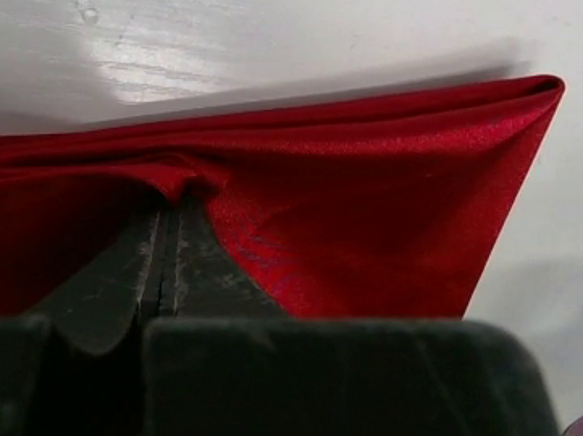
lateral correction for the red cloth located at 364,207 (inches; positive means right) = 2
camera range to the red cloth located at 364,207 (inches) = 7
